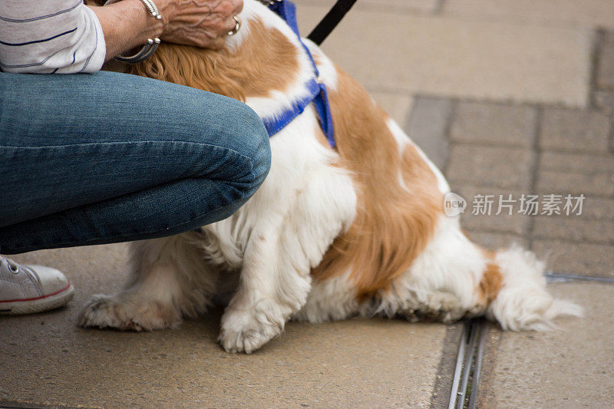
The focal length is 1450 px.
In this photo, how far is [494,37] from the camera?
1126 centimetres

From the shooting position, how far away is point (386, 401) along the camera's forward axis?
13.9 feet

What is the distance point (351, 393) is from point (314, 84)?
101 cm

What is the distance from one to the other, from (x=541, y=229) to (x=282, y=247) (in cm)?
233

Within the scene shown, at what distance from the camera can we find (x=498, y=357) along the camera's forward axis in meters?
4.81

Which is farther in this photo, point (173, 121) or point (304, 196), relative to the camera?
point (304, 196)

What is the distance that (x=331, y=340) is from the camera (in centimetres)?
494

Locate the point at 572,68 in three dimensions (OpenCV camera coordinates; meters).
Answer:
(1.85, -0.95, 10.11)

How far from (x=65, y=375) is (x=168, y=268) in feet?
2.76

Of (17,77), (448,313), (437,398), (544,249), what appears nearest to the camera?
(17,77)

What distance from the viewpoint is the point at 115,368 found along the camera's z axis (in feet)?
14.4

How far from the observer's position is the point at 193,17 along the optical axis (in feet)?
13.5

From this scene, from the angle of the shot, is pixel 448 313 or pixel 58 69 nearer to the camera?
pixel 58 69

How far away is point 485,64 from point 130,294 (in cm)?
576

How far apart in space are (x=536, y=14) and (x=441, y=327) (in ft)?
24.6

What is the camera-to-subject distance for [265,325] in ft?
15.2

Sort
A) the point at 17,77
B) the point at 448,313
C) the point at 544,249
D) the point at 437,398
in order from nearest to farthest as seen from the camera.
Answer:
the point at 17,77
the point at 437,398
the point at 448,313
the point at 544,249

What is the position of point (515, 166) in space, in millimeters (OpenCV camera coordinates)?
(1124, -207, 7809)

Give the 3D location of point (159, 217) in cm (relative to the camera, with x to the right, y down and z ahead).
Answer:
(-41, 4, 406)

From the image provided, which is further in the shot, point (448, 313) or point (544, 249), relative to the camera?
point (544, 249)

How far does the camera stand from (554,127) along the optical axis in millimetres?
8633

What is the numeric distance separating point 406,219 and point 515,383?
0.87m

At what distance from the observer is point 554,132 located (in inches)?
335
